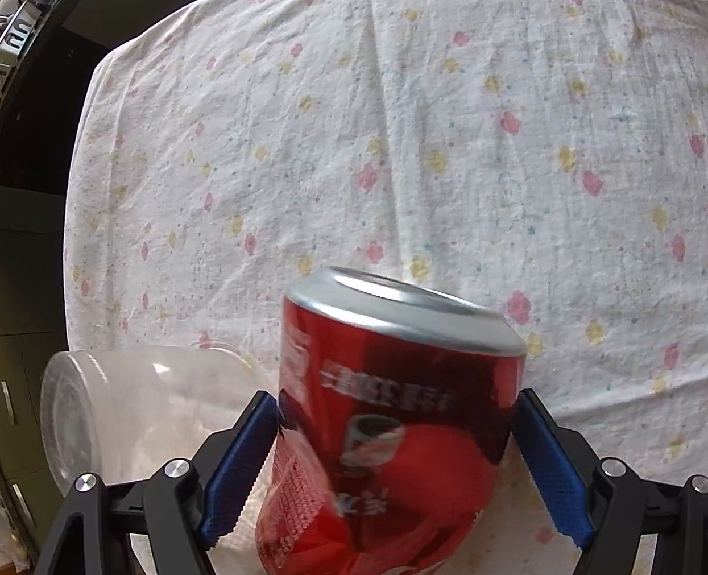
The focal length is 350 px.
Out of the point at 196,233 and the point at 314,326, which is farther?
the point at 196,233

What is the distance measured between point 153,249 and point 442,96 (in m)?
0.170

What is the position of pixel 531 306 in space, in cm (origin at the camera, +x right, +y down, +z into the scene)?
(6.1, 0.6, 10.9)

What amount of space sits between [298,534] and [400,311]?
6.4 centimetres

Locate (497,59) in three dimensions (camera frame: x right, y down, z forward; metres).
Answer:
(0.056, -0.096, 0.113)

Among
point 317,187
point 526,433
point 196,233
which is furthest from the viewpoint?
point 196,233

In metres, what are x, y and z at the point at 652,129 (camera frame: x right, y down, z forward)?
(0.115, -0.066, 0.090)

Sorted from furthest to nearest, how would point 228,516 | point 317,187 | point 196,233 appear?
point 196,233
point 317,187
point 228,516

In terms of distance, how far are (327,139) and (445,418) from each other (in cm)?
11.9

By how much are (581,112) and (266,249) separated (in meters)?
0.142

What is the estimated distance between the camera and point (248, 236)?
0.500 feet

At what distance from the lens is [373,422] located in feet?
0.227

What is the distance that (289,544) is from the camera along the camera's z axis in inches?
2.96

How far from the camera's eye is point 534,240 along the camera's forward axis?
10.9cm

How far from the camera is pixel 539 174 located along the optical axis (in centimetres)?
10.9

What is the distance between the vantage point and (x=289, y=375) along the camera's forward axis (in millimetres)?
84

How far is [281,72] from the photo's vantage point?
15.1 cm

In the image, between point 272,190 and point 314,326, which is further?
point 272,190

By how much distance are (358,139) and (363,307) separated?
88 mm

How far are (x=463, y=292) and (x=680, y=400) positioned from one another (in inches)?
3.94

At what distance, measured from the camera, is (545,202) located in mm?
108

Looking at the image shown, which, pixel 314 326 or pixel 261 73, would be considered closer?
pixel 314 326

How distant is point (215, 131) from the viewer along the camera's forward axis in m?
0.165
